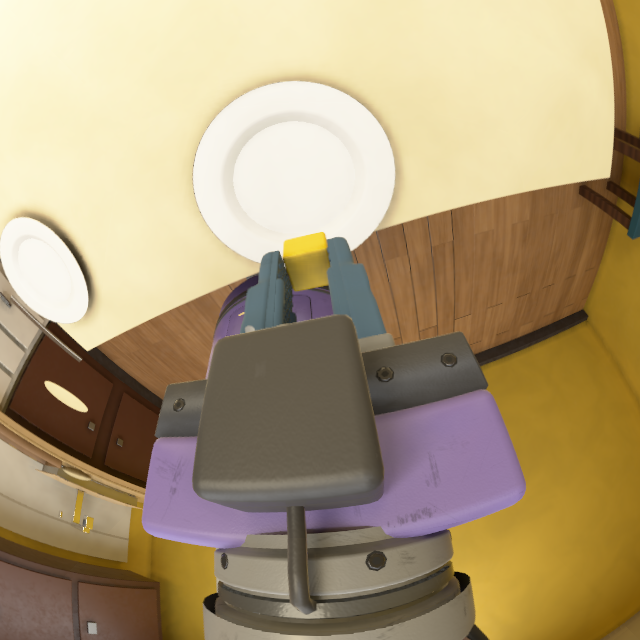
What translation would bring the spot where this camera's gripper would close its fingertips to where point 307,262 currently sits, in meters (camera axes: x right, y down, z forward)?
(0.000, -0.001, -0.003)

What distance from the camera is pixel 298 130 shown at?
27.8 cm

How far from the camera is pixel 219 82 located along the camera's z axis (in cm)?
22.4

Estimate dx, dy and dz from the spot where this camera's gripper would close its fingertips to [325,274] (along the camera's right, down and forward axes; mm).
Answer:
(10, 5, 3)

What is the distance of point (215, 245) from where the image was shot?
38.4 cm

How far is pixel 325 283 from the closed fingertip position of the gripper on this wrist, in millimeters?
16

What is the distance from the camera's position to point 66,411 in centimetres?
116.5

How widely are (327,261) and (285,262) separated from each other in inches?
0.92

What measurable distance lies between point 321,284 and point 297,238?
31 millimetres

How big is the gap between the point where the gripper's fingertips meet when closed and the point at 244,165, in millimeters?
236

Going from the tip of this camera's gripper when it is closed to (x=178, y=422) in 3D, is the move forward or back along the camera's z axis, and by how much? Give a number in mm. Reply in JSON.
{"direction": "back", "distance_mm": 85}

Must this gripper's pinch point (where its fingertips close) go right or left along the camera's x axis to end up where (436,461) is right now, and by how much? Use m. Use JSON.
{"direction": "right", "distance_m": 0.031}

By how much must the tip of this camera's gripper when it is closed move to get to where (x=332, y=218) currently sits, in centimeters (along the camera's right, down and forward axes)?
(2.4, -10.9, 21.3)

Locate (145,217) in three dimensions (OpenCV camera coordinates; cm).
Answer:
(-25.6, -15.0, 33.3)

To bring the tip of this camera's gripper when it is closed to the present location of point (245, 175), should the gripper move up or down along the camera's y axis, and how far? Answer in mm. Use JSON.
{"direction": "up", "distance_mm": 152}

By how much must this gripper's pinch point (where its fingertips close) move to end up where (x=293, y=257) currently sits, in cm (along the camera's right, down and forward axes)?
(-0.8, -0.3, -0.6)

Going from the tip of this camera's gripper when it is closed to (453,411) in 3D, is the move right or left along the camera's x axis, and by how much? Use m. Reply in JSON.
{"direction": "right", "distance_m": 0.037}

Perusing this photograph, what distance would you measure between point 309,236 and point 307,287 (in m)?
0.031

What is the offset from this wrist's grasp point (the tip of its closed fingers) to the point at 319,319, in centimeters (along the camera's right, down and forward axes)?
(0.6, 3.1, -9.8)

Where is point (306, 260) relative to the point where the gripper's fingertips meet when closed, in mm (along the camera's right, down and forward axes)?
(-1, -2, -4)
